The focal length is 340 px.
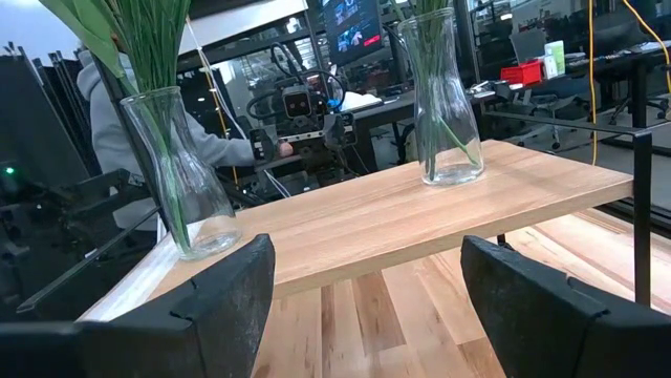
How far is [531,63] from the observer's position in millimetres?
2222

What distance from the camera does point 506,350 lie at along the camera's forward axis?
0.270 feet

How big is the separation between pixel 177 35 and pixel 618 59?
295.7 centimetres

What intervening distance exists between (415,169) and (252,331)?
1.061 ft

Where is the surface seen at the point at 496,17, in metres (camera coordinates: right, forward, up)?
(1.556, 3.392, 1.727)

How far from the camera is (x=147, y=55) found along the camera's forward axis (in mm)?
256

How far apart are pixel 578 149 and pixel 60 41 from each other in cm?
416.8

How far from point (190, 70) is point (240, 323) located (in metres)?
4.01

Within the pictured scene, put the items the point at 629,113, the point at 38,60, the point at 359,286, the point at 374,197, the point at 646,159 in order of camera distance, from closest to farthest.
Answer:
the point at 646,159 → the point at 374,197 → the point at 359,286 → the point at 38,60 → the point at 629,113

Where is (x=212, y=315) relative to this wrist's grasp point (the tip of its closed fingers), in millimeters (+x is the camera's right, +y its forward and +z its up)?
(-35, -46, -5)

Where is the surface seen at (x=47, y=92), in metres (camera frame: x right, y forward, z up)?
(-1.897, 2.159, 0.616)

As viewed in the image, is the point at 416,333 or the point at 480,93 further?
the point at 480,93

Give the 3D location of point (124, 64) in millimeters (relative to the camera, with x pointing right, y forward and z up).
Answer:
(-164, 253, 93)

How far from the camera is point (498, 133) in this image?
356.4 cm

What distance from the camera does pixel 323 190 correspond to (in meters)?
0.41

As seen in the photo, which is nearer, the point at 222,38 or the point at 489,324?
the point at 489,324

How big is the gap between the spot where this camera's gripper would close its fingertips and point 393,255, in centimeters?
12.2

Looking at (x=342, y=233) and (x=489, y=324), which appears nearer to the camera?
(x=489, y=324)

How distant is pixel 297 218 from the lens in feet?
1.12

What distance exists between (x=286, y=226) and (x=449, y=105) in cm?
18.6

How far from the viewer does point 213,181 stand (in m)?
0.31

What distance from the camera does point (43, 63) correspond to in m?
2.23

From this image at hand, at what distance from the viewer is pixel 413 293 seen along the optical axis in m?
0.41

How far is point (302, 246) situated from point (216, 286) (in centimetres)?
20.3

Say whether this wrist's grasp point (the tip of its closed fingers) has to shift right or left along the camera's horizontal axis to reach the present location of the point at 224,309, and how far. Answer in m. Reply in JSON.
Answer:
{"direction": "left", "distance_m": 0.034}

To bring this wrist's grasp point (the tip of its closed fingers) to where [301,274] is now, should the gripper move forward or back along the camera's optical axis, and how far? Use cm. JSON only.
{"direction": "forward", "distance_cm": 11.8}

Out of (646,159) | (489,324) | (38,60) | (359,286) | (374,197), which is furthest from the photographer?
(38,60)
